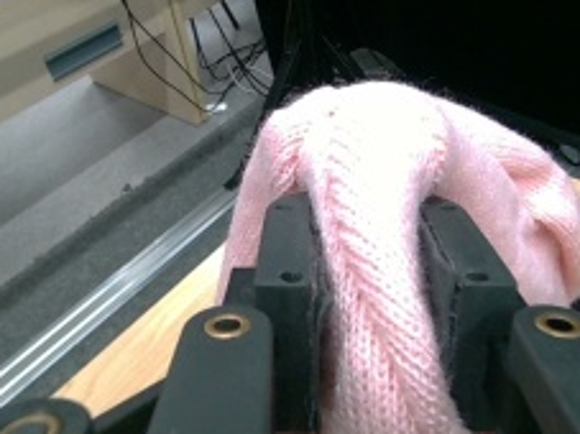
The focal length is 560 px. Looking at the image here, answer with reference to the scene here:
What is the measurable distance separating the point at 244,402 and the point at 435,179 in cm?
6.5

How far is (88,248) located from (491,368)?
141.6 centimetres

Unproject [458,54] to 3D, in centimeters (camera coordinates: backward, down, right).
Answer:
(-145.2, -43.2, 44.8)

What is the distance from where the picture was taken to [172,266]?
1.32 metres

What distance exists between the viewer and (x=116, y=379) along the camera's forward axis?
43.6 cm

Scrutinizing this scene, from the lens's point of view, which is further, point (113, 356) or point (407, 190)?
point (113, 356)

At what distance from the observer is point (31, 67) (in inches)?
50.49

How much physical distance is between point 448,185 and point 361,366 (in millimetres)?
48

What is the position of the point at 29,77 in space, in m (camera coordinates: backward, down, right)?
(-1.289, -0.323, -0.603)

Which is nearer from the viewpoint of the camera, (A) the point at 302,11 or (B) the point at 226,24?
(A) the point at 302,11

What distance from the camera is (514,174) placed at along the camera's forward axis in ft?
0.49

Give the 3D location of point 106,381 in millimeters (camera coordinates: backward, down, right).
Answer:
(-435, 128, -142)

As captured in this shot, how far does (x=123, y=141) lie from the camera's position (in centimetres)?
170.4

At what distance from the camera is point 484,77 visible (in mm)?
1446

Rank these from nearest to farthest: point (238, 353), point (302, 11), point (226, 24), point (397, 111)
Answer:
point (238, 353) → point (397, 111) → point (302, 11) → point (226, 24)

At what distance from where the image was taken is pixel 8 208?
5.049 ft

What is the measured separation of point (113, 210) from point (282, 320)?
4.858 feet

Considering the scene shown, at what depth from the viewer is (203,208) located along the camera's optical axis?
1452 millimetres

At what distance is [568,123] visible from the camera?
136.7 centimetres

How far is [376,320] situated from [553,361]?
27mm

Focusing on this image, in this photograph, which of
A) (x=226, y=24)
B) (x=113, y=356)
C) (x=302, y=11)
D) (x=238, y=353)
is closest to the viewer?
(x=238, y=353)

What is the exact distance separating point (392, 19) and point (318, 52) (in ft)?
0.78
